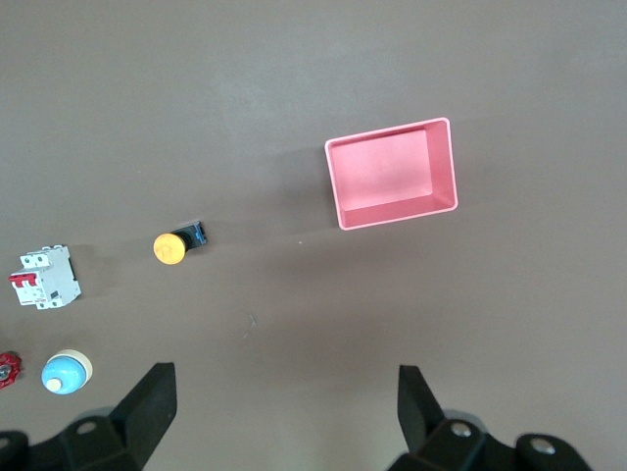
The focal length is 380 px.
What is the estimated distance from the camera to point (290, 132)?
49.8 cm

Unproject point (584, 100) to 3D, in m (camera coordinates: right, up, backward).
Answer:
(0.350, 0.178, -0.489)

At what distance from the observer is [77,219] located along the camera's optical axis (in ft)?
1.72

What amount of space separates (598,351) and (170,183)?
2.258 ft

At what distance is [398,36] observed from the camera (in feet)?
1.54

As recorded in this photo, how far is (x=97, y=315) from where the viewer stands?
563 mm

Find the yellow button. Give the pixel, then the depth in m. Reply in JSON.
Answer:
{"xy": [171, 245], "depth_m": 0.455}

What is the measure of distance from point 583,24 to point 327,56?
319 millimetres

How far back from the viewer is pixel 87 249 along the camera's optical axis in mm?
537

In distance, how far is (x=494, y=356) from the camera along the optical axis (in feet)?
1.92

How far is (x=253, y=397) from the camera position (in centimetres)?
60.2

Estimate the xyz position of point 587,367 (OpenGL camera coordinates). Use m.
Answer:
(0.428, -0.206, -0.593)

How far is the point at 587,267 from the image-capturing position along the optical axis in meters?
0.55

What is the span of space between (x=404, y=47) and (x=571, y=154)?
269 millimetres

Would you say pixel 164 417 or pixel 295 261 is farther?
pixel 295 261

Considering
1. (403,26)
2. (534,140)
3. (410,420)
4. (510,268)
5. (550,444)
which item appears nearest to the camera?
(550,444)

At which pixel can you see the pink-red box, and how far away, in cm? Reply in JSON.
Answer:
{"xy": [391, 174], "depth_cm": 51.1}

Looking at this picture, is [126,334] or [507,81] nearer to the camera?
[507,81]

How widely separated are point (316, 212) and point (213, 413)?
370 millimetres
